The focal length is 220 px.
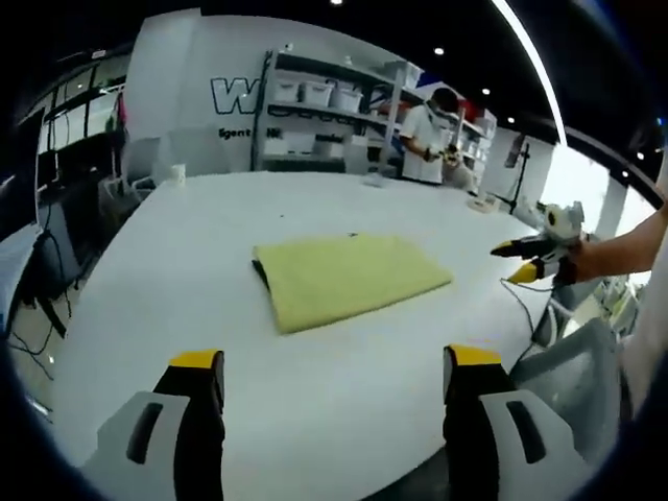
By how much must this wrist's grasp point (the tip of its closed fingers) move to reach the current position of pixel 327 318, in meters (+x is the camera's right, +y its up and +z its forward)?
(-0.013, -0.044, 0.174)

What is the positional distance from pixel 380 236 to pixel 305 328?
35.2cm

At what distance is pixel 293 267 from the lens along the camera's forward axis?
0.385 m

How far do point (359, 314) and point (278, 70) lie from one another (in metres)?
2.791

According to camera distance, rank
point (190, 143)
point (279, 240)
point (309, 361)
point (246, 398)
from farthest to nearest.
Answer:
point (190, 143) > point (279, 240) > point (309, 361) > point (246, 398)

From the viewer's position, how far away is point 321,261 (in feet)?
1.375

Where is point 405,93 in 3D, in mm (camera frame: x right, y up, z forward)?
(876, 2060, 2285)

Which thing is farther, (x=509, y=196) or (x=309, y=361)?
(x=509, y=196)

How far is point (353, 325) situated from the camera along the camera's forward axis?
0.299 m

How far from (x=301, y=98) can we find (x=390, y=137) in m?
1.178

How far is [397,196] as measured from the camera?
1.008m

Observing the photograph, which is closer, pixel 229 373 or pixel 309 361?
pixel 229 373

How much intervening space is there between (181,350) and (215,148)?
131.9cm

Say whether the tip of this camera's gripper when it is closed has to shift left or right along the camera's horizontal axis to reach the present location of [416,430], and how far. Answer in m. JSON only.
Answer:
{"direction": "right", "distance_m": 0.087}

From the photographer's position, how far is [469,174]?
1.973 meters

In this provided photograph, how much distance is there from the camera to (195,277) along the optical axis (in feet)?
1.033

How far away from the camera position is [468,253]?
1.914 feet

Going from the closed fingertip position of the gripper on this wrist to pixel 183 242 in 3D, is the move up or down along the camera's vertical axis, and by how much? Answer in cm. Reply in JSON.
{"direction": "up", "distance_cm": 6.7}

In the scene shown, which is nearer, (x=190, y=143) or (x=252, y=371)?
(x=252, y=371)

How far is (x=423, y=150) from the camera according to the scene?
1.436 m

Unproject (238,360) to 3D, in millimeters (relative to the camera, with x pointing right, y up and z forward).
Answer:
(-116, -127, 215)

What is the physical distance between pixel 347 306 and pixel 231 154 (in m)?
2.606

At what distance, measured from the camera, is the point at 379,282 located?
39.2 cm

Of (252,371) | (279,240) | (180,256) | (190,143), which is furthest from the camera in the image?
(190,143)

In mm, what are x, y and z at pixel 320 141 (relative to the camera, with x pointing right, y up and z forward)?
(-235, 1441, 2685)

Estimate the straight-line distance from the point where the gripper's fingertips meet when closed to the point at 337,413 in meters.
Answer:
0.132

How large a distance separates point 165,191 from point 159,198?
0.308 feet
